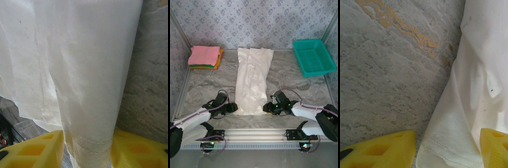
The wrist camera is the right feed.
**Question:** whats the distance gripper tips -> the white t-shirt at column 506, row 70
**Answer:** Estimated at 76 mm.

